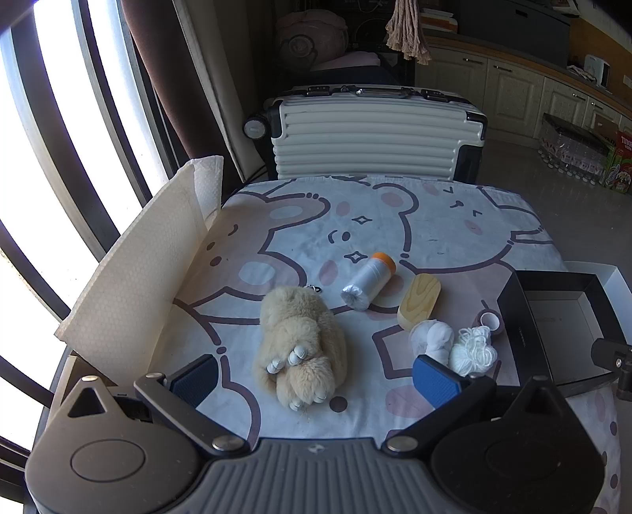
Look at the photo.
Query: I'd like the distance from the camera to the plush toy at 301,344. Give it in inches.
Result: 12.3
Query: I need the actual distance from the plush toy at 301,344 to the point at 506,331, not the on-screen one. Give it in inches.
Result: 11.7
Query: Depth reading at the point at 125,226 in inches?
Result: 19.6
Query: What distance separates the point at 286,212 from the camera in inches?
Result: 22.9
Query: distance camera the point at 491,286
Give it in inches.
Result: 16.4
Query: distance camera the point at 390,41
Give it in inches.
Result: 14.8
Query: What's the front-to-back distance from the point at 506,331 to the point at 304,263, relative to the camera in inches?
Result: 4.7
